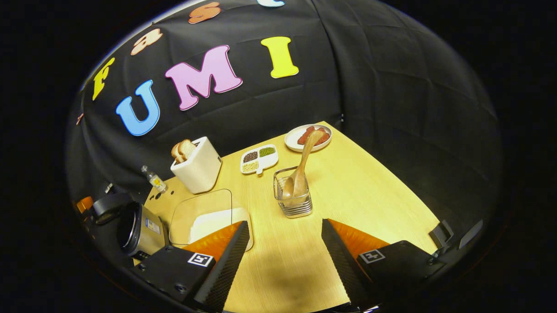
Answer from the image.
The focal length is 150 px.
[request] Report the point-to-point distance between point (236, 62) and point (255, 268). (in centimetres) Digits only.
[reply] 91.3
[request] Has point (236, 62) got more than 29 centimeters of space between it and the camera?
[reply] Yes.
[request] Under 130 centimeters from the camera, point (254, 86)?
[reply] Yes.
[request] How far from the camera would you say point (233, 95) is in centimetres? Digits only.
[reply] 68.6
